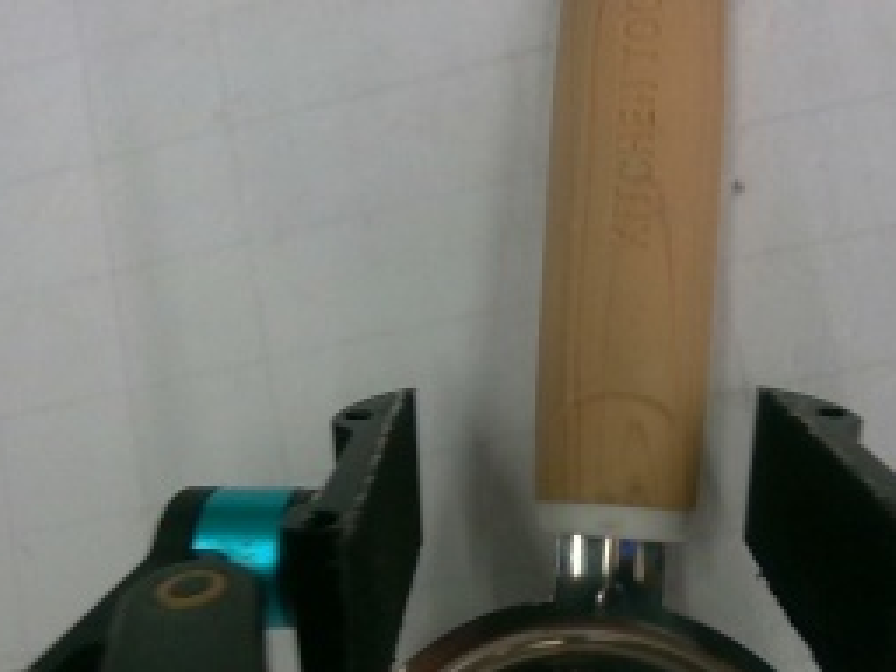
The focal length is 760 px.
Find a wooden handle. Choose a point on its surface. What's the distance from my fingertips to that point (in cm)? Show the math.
Where the fingertips would meet: at (566, 477), depth ≈ 11.2 cm
Wooden handle: at (638, 85), depth ≈ 9.6 cm
Forward = object depth - fingertip depth = 9.6 - 11.2 = -1.6 cm
Right of the fingertips ≈ 0.8 cm
Down from the fingertips ≈ -5.1 cm
Total distance = √(forward² + right² + down²) = √((-1.6)² + 0.8² + (-5.1)²) = 5.4 cm
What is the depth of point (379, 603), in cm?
7.4
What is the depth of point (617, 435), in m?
0.094
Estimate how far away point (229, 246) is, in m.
0.123
